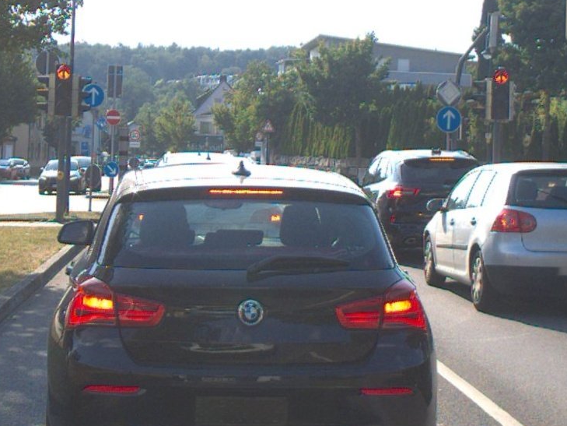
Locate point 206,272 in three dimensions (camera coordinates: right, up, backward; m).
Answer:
(-0.31, -0.23, -5.11)

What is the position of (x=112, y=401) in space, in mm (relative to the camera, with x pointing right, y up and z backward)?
(-696, -727, -5107)

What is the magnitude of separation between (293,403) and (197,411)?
43 cm

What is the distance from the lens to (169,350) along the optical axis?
16.7ft

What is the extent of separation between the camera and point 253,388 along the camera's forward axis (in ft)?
16.8

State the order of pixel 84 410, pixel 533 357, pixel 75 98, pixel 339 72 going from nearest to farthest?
1. pixel 84 410
2. pixel 533 357
3. pixel 75 98
4. pixel 339 72

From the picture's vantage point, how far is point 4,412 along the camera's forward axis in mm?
7355

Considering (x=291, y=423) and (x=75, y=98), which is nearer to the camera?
(x=291, y=423)

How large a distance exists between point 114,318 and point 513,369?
4.76 metres

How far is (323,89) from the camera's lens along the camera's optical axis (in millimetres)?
61847

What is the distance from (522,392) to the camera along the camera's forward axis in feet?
28.0

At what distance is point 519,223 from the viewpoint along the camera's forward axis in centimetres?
1251

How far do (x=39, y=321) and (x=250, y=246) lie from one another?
21.0 feet

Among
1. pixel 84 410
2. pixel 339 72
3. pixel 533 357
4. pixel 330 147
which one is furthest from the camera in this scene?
pixel 330 147

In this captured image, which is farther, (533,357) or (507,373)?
(533,357)

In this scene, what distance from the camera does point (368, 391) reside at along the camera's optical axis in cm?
509

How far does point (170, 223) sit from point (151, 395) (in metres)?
1.50

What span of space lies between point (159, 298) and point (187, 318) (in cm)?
14

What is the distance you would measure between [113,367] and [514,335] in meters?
6.56

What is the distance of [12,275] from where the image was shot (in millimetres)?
14416

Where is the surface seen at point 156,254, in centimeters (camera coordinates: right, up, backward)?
(-53, -16, -521)

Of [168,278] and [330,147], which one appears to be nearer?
[168,278]

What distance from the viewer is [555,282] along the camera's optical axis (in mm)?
12478
